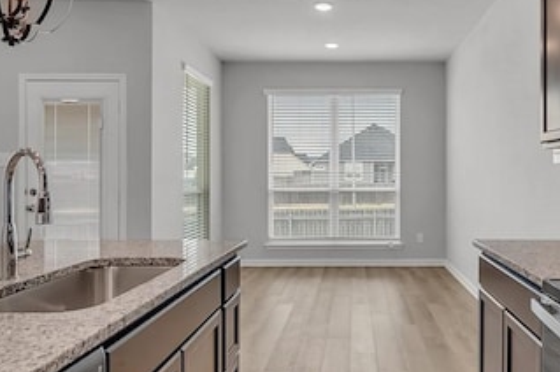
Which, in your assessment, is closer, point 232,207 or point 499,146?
point 499,146

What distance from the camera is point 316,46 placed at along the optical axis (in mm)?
6144

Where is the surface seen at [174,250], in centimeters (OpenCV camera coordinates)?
(-45, 28, 247)

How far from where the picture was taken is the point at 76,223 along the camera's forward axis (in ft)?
16.2

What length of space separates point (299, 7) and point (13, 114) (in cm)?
266

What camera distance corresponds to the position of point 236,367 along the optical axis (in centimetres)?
264

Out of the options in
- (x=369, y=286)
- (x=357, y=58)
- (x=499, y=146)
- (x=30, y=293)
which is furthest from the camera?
(x=357, y=58)

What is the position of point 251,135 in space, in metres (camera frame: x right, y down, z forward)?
(-0.33, -0.67, 7.19)

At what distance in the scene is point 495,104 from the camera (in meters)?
4.36

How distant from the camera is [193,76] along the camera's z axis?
19.6 feet

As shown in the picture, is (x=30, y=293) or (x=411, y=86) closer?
(x=30, y=293)

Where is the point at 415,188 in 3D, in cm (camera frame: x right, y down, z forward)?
(181, 3, 692)

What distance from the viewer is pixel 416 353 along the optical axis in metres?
3.62

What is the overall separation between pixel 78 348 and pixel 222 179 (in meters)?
6.10

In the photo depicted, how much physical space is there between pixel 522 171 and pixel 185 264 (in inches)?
108

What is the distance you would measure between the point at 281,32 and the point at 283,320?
289 centimetres

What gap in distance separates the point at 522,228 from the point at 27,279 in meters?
3.23

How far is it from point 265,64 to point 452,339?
4489 millimetres

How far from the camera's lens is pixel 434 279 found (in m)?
6.02

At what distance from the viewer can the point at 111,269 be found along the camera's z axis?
2.28 metres

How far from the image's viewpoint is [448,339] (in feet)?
12.8

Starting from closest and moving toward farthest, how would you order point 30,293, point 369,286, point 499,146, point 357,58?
1. point 30,293
2. point 499,146
3. point 369,286
4. point 357,58

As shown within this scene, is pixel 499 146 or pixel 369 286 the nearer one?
pixel 499 146
